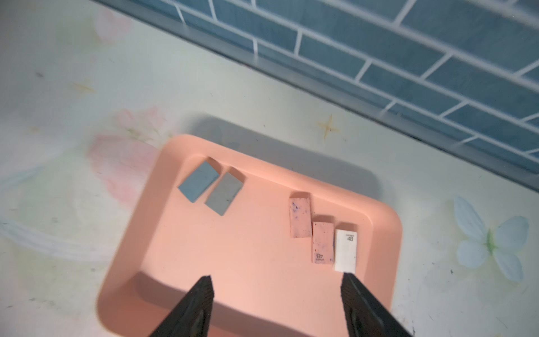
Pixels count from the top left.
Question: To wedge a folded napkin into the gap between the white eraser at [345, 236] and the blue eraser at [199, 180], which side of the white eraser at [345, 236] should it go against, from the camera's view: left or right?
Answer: Left

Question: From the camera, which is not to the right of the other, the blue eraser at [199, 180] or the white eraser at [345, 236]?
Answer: The blue eraser

